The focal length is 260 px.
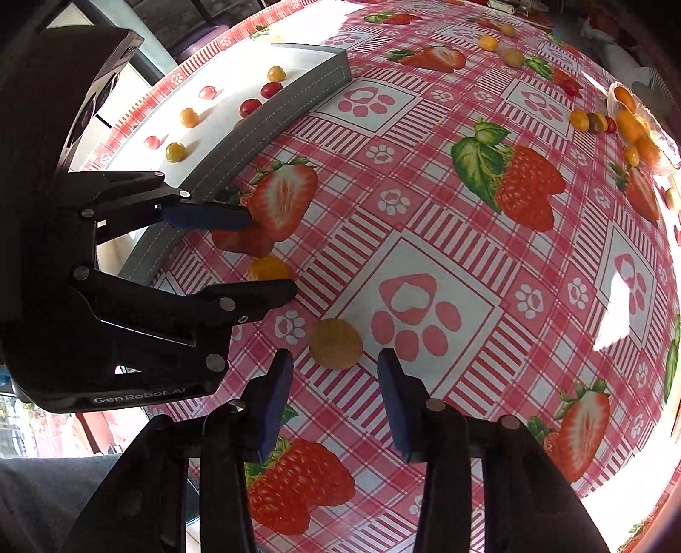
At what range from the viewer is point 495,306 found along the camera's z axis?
11.8 cm

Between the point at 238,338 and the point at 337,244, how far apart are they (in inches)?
3.17

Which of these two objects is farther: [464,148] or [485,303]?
[464,148]

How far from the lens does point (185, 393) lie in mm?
76

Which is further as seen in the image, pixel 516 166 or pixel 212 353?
pixel 516 166

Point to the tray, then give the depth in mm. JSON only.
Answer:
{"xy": [273, 115], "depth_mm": 163}

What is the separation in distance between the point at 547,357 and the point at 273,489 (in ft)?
0.565

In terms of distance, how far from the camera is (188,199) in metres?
0.125

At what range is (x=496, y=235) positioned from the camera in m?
0.126

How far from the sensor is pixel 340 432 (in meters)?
0.121

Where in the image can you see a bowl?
(639, 123)

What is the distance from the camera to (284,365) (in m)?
0.104

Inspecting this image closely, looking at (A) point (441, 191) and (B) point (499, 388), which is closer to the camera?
(B) point (499, 388)

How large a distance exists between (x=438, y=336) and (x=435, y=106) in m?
0.174

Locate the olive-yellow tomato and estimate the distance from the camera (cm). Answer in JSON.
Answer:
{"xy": [335, 343], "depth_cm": 11.7}

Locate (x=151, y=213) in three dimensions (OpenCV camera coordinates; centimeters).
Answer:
(-9.7, -4.1, 11.0)

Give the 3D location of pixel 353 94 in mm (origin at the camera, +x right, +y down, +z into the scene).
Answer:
(17, -167, 177)

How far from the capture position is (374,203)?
148mm

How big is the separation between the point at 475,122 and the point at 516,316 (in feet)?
0.474

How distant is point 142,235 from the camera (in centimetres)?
14.5
